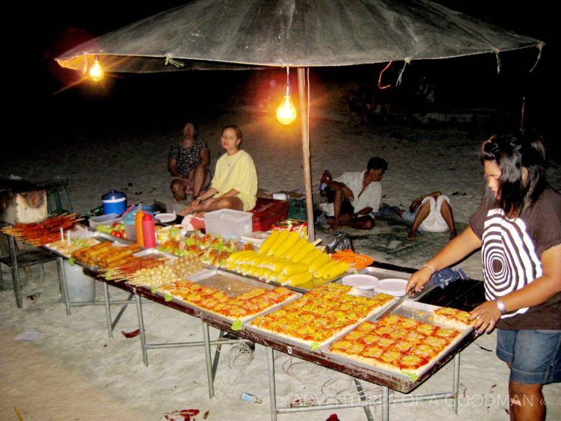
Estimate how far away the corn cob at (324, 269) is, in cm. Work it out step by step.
Endpoints: (316, 277), (335, 260)
Actual size ~ 20.4 cm
Apparent size = sqrt((335 - 316)**2 + (277 - 260)**2) = 25 px
Focal length ~ 460 px
Distance = focal length * actual size / apparent size = 460 * 20.4 / 25 = 375.4 cm
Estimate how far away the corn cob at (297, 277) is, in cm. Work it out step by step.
Endpoints: (282, 284), (312, 275)
Actual size ~ 24.8 cm
Apparent size = sqrt((312 - 282)**2 + (284 - 275)**2) = 31 px
Distance = focal length * actual size / apparent size = 460 * 24.8 / 31 = 368.0 cm
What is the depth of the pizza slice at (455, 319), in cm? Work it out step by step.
Endpoints: (432, 312), (472, 323)
Actual size ~ 26.2 cm
Apparent size = sqrt((472 - 432)**2 + (323 - 312)**2) = 41 px
Distance = focal length * actual size / apparent size = 460 * 26.2 / 41 = 294.0 cm
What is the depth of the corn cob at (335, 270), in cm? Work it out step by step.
Endpoints: (324, 278), (349, 265)
Actual size ~ 22.4 cm
Apparent size = sqrt((349 - 324)**2 + (278 - 265)**2) = 28 px
Distance = focal length * actual size / apparent size = 460 * 22.4 / 28 = 368.0 cm
